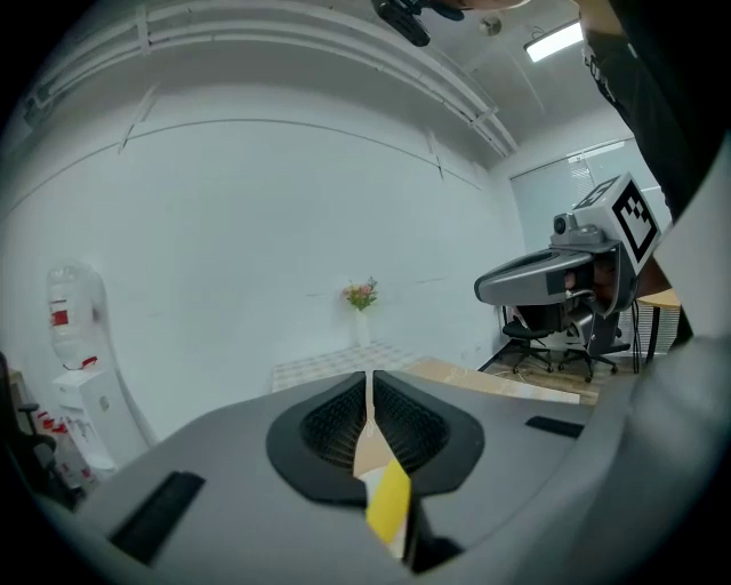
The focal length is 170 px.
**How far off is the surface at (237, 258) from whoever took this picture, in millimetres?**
I'd say 670 mm.

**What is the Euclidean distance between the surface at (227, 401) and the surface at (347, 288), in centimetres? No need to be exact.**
Roughly 82 cm.

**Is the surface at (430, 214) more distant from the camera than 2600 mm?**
nope

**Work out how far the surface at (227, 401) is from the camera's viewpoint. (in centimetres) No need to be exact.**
It's about 58 cm away.

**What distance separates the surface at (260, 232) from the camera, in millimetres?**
Depth: 728 mm.

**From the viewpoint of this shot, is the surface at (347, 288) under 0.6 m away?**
nope

